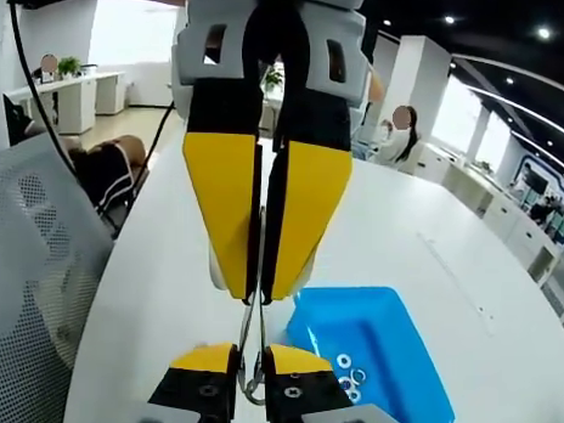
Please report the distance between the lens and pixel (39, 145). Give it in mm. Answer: 163 millimetres.
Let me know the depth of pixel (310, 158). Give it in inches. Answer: 2.9 inches.
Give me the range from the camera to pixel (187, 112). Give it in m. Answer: 0.079 metres.
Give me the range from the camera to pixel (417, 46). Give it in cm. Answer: 314.1 centimetres.
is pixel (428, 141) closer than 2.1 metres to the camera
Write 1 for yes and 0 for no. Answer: 0
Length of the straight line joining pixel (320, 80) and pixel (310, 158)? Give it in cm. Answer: 3.3 centimetres.
